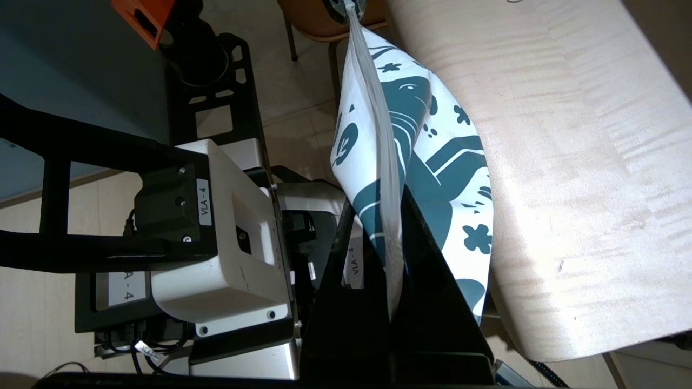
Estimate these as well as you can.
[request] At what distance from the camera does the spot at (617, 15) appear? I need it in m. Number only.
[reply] 0.352
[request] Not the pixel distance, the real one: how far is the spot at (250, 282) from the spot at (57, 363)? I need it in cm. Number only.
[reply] 124.3
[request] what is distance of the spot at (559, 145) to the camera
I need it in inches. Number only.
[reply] 12.7
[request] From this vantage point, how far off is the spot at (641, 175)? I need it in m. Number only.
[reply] 0.306
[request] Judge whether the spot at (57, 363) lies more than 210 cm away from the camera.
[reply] No.
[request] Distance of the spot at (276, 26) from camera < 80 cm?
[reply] No.
